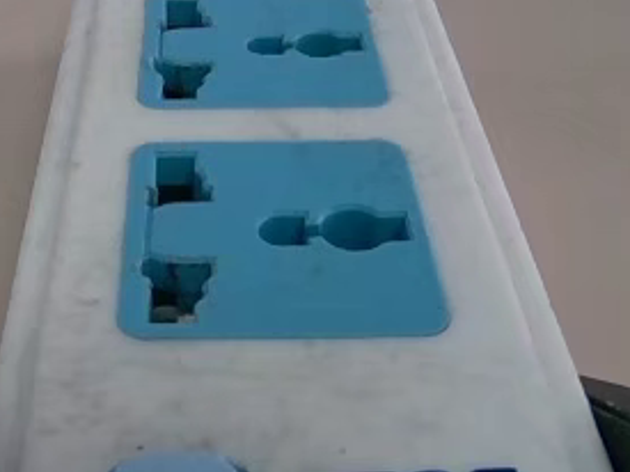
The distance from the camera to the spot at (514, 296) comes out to 94 mm.
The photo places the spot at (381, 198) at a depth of 105 mm.
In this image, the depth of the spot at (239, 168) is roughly 108 mm.
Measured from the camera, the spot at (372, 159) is 110 mm away.
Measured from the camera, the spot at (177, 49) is 129 mm away.
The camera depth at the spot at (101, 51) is 127 mm.
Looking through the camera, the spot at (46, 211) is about 102 mm away.
